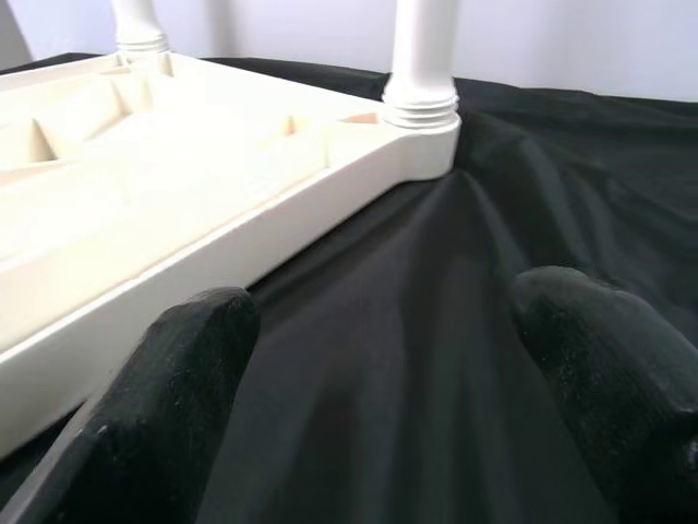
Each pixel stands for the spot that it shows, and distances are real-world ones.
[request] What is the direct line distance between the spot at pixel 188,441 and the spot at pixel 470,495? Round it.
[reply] 10 cm
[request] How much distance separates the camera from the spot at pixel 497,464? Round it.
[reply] 14 cm
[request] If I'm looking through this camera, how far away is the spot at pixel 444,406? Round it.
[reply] 16 cm
